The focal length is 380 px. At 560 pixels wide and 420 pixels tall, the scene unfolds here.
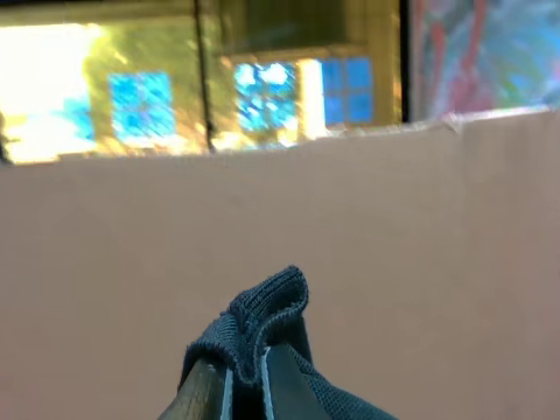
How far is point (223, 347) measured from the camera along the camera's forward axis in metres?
0.080

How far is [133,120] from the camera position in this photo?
240.4cm

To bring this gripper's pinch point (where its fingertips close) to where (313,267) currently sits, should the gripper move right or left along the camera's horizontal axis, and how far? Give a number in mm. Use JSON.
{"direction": "right", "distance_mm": 47}

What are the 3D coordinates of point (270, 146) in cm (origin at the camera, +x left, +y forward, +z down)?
(1.2, 41.8, -7.0)

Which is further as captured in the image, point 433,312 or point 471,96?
point 471,96

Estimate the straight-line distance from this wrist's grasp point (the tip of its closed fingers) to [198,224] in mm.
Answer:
339

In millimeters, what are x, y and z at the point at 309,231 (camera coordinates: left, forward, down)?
(-34, 447, 25)

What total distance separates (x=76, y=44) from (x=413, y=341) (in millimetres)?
2527

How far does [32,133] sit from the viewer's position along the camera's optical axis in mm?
2274

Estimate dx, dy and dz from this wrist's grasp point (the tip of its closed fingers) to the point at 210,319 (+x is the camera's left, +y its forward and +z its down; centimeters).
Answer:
(7.6, 35.5, 9.7)

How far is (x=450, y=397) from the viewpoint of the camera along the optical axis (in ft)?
1.865

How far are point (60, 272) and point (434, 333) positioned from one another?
48.1 cm

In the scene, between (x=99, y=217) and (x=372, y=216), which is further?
(x=372, y=216)

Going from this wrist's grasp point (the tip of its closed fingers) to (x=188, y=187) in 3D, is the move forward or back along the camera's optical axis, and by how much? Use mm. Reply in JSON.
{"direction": "forward", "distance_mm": 318}

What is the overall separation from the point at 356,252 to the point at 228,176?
180 millimetres

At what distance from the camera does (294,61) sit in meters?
2.452

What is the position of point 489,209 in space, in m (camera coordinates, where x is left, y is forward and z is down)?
(-0.263, 0.496, -0.001)

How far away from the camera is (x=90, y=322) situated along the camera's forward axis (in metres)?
0.429

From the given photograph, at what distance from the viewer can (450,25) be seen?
1.779m

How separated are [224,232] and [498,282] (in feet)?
1.246

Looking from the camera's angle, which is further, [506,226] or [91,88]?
[91,88]

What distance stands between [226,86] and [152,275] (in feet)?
7.137

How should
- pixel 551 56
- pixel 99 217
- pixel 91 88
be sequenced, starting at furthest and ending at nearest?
1. pixel 91 88
2. pixel 551 56
3. pixel 99 217

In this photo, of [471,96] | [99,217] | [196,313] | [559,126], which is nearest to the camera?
[99,217]

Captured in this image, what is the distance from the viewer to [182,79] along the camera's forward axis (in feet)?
7.867

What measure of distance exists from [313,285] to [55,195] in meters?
0.311

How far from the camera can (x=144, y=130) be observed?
2432 millimetres
